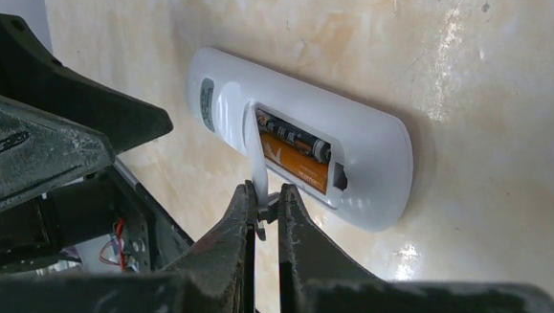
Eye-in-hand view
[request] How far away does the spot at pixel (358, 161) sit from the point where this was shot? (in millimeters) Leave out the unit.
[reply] 141
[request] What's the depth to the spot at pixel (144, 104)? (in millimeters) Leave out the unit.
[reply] 224
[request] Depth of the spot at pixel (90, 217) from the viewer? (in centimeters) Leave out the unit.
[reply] 41.9
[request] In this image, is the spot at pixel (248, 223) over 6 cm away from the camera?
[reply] Yes.
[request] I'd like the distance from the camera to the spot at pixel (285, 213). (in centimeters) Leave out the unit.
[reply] 11.1
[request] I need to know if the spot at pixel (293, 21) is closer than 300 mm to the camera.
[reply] Yes.
